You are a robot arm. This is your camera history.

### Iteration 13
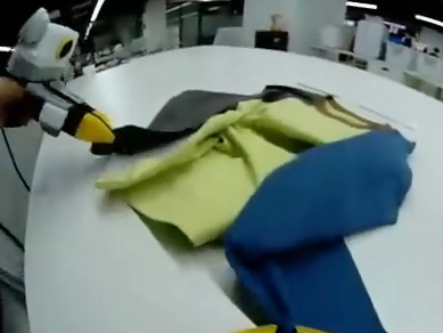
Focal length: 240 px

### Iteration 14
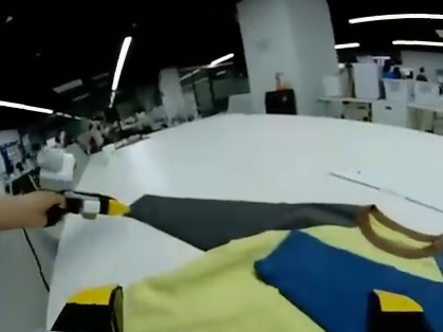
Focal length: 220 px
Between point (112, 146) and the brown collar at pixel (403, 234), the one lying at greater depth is point (112, 146).
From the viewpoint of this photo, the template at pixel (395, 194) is 29.9 centimetres away.
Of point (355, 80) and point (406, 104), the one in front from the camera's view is point (406, 104).
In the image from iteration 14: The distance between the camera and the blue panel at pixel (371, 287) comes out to 15.6 centimetres.
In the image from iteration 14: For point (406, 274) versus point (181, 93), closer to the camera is point (406, 274).
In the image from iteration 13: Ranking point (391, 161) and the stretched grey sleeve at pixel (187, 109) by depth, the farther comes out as the stretched grey sleeve at pixel (187, 109).
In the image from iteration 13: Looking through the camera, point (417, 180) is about 19.9 centimetres away.
